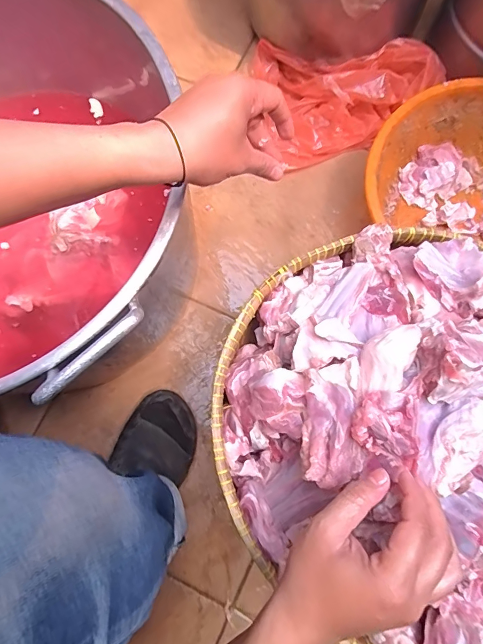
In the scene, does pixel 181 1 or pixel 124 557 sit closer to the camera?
pixel 124 557

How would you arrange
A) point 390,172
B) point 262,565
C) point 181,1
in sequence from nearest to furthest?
point 262,565 → point 390,172 → point 181,1

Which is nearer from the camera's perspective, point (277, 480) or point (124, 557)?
point (124, 557)

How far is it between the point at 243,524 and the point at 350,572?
0.156m

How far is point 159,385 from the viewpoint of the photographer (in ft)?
2.165

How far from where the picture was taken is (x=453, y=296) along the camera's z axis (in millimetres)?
398

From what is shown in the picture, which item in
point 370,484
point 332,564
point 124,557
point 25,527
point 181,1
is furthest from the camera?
point 181,1

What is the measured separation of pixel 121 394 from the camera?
0.653 metres

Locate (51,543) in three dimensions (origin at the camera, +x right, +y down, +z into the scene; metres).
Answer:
(-0.083, 0.097, 0.175)

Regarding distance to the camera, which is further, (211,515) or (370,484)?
(211,515)

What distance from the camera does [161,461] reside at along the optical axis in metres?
0.565

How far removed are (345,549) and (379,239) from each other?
304 millimetres

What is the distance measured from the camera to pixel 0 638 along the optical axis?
6.15 inches

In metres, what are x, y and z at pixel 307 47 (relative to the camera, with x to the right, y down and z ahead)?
(0.116, -0.485, 0.707)

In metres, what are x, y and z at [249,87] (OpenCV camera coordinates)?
(0.006, -0.174, 0.297)

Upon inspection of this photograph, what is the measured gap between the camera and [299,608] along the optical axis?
0.263 m

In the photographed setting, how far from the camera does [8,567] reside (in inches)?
6.34

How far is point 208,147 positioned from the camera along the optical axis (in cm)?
30.0

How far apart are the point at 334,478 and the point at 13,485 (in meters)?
0.238

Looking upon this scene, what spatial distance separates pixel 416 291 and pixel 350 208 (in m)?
0.361

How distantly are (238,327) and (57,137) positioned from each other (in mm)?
248

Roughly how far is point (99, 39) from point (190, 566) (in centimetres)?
78.6

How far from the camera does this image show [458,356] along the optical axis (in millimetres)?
297
